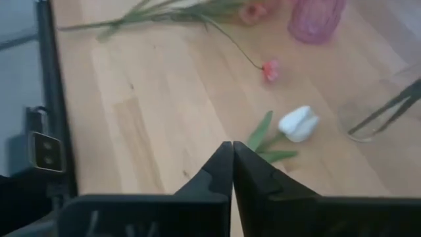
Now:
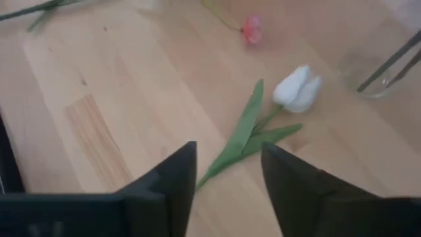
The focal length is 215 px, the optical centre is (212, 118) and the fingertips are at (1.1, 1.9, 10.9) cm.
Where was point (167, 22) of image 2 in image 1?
[203, 50]
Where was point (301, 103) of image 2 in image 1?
[299, 134]
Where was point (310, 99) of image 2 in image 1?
[307, 133]
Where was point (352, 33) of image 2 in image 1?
[353, 85]
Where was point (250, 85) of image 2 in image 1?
[262, 114]
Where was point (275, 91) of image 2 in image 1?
[280, 122]
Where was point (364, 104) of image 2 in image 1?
[352, 144]
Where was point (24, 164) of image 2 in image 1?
[77, 140]
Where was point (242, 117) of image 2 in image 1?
[251, 137]
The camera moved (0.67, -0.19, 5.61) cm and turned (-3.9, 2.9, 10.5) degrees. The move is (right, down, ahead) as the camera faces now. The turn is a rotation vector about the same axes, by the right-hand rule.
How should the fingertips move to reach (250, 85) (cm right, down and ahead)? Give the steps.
In image 1: (262, 114)
Lens distortion: small
With the camera's turn undone = (262, 114) rotated by (3.9, -2.9, -10.5) degrees = (248, 91)
Disparity in y = 91 - 85 = 6 px, too small to triangulate
Depth ~ 22.5 cm
Right of the camera = (x - centre x) * depth / focal length = (250 - 212) * 22.5 / 215 = 4.0 cm
Down from the camera = (y - centre y) * depth / focal length = (85 - 118) * 22.5 / 215 = -3.5 cm
Offset = (right, down, depth) - fingertips = (4.0, -3.5, 22.5) - (1.1, 1.9, 10.9) = (2.9, -5.4, 11.6) cm
Would the fingertips close on that exact spot? no
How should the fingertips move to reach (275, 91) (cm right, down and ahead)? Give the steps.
In image 1: (280, 122)
Lens distortion: small
With the camera's turn undone = (280, 122) rotated by (3.9, -2.9, -10.5) degrees = (267, 96)
Disparity in x = 267 - 275 = -8 px, too small to triangulate
Depth ~ 19.8 cm
Right of the camera = (x - centre x) * depth / focal length = (275 - 212) * 19.8 / 215 = 5.8 cm
Down from the camera = (y - centre y) * depth / focal length = (91 - 118) * 19.8 / 215 = -2.5 cm
Offset = (right, down, depth) - fingertips = (5.8, -2.5, 19.8) - (1.1, 1.9, 10.9) = (4.7, -4.4, 8.9) cm
Would the fingertips close on that exact spot? no
